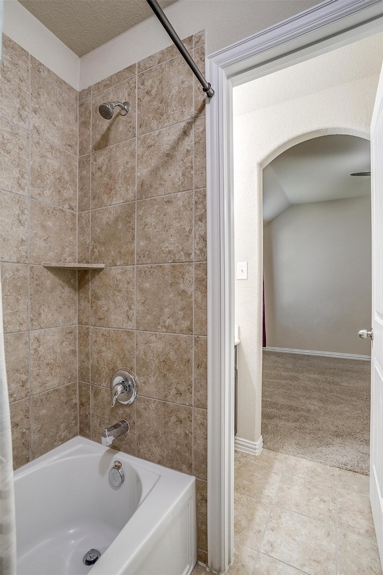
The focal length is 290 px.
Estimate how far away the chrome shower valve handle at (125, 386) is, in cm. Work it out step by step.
Endpoints: (124, 369), (124, 405)
Actual size ~ 17.3 cm
Size in pixels = 405 - 369 = 36 px
Distance from the camera = focal length * actual size / size in pixels = 290 * 17.3 / 36 = 139.4 cm
